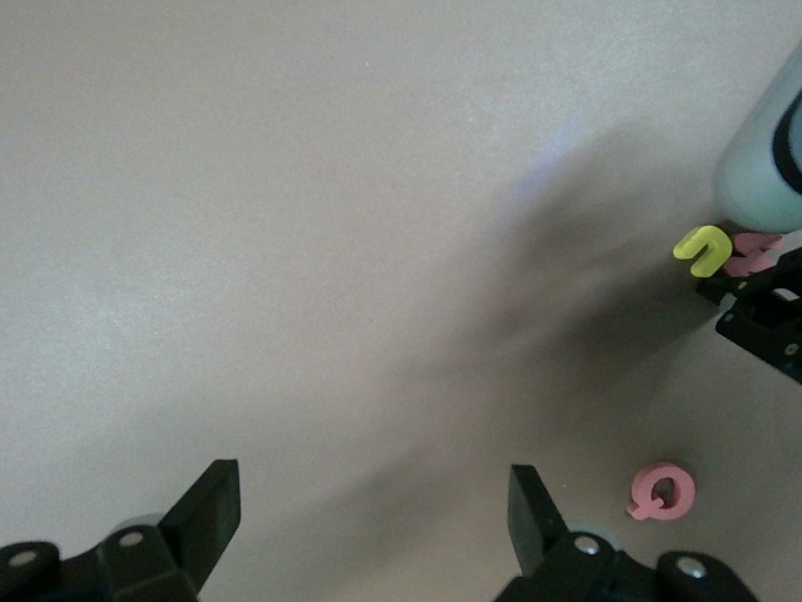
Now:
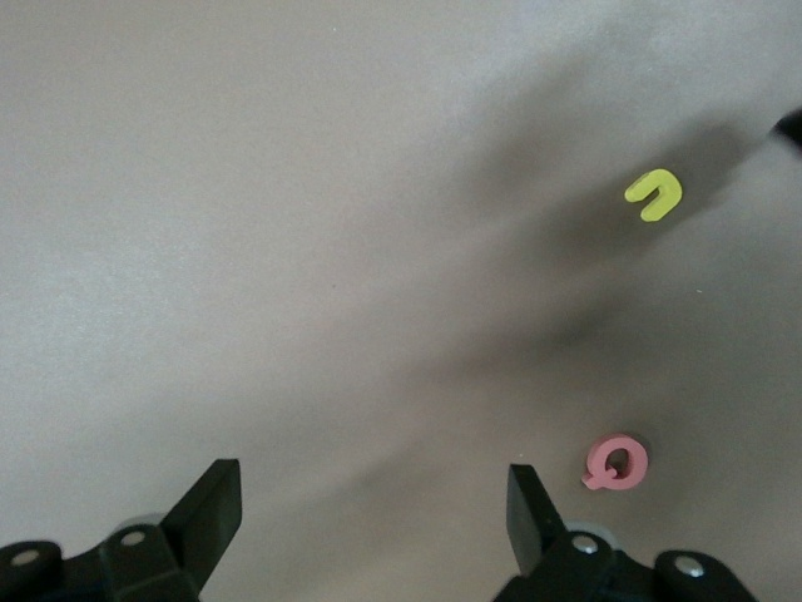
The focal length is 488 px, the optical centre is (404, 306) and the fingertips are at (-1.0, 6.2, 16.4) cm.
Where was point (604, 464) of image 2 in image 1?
[650, 494]
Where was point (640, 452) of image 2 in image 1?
[688, 481]
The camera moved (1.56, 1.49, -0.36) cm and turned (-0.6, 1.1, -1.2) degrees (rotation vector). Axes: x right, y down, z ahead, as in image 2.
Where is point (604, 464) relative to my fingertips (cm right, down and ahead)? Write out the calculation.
Same point in image 1: (650, 494)
Lens distortion: small
Without the rotation = (650, 494) rotated by (0.6, -1.1, 1.2) degrees = (634, 491)
Shift in x = 634 − 604 = 30 px
Pixels from centre = 634 − 404 = 230 px
Depth = (focal length × move right − pixels from centre × move ahead) / shift = (488 × 1.56 − 230 × (-0.36)) / 30 = (761.28 − (-82.8)) / 30 = 844.08 / 30 = 28.1 cm
Right of the camera = (x − centre x) × depth / focal length = (604 − 404) × 28.1 / 488 = 11.5 cm
Down from the camera = (y − centre y) × depth / focal length = (464 − 306) × 28.1 / 488 = 9.1 cm
From the fingertips = (right, down, depth) − fingertips = (11.5, 9.1, 28.1) − (-1.0, 6.2, 16.4) = (12.5, 2.9, 11.7) cm
Between the fingers? no
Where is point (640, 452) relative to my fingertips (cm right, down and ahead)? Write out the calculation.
Same point in image 1: (688, 481)
Lens distortion: small
Without the rotation = (688, 481) rotated by (0.6, -1.1, 1.2) degrees = (671, 479)
Shift in x = 671 − 640 = 31 px
Pixels from centre = 671 − 404 = 267 px
Depth = (focal length × move right − pixels from centre × move ahead) / shift = (488 × 1.56 − 267 × (-0.36)) / 31 = (761.28 − (-96.12)) / 31 = 857.4 / 31 = 27.7 cm
Right of the camera ≈ 13.5 cm
Down from the camera ≈ 8.3 cm
From the fingertips = (right, down, depth) − fingertips = (13.5, 8.3, 27.7) − (-1.0, 6.2, 16.4) = (14.5, 2.1, 11.3) cm
Between the fingers? no
